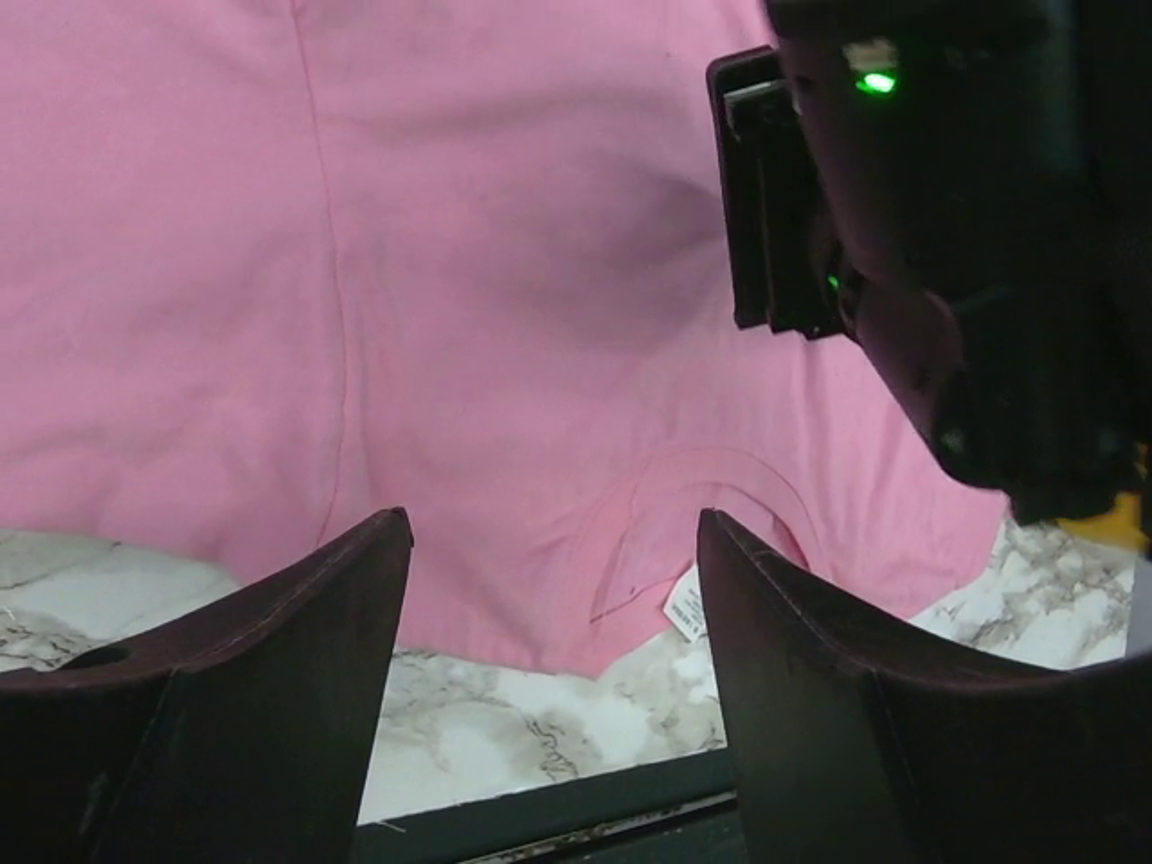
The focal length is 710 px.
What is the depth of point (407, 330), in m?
0.266
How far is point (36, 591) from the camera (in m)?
0.213
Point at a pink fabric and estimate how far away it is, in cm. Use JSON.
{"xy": [346, 260], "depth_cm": 25.2}
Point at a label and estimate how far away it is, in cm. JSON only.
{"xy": [681, 607], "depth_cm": 34.2}
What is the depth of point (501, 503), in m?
0.290
